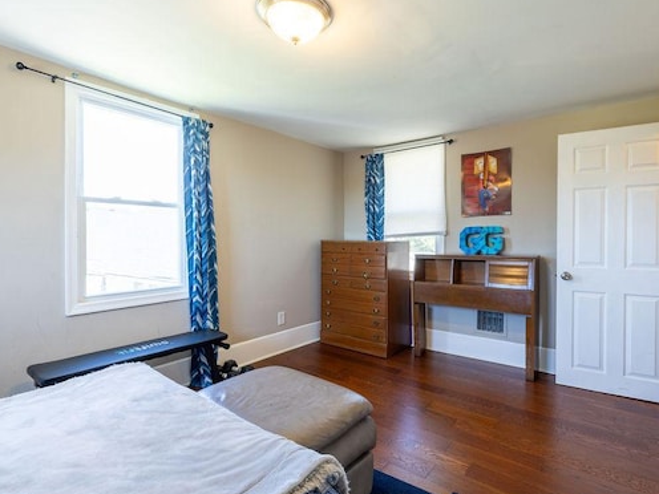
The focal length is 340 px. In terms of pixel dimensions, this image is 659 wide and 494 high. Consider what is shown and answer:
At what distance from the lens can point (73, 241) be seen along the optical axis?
2.50 meters

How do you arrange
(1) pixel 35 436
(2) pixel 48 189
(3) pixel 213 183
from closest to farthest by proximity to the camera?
(1) pixel 35 436
(2) pixel 48 189
(3) pixel 213 183

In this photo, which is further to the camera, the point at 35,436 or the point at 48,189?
the point at 48,189

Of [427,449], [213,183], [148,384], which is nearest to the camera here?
[148,384]

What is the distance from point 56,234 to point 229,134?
1.59m

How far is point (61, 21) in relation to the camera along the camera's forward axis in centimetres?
193

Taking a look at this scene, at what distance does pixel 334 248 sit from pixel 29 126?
2671 millimetres

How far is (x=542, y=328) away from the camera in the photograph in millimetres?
3000

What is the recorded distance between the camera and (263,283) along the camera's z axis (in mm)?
3689

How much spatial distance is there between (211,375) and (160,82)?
90.1 inches

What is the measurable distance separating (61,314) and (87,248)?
454 mm

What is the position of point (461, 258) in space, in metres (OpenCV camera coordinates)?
(1.31, 0.11, 3.26)

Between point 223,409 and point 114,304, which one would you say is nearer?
point 223,409

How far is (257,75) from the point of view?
7.94 ft

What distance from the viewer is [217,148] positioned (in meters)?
3.29

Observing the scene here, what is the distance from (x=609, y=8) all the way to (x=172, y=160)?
311 centimetres

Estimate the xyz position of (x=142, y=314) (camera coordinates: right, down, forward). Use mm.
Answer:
(-1437, 523, 2853)

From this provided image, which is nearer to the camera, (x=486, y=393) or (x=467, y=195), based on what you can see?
(x=486, y=393)

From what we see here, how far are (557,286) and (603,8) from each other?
2.01 meters

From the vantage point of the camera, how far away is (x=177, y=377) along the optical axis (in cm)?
302

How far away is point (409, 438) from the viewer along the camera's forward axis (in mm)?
2097

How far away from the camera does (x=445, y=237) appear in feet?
11.9

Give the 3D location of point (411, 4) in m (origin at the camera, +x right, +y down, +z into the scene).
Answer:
(0.40, -1.16, 1.61)
